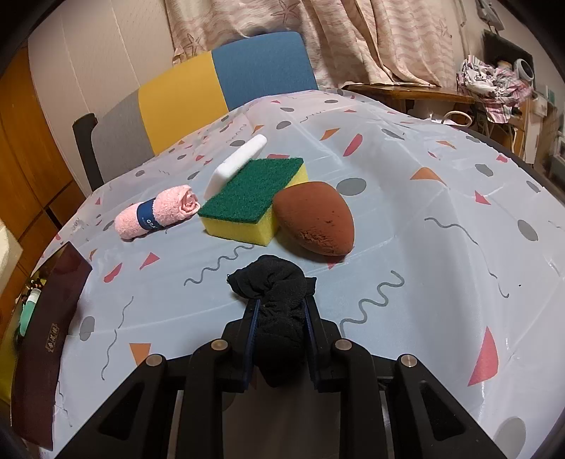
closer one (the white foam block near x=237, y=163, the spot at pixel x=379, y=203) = the spot at pixel x=379, y=203
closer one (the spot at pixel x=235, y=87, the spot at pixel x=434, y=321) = the spot at pixel x=434, y=321
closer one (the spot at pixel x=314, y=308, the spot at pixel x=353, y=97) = the spot at pixel x=314, y=308
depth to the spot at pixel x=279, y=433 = 8 cm
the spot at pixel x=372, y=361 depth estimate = 7 cm
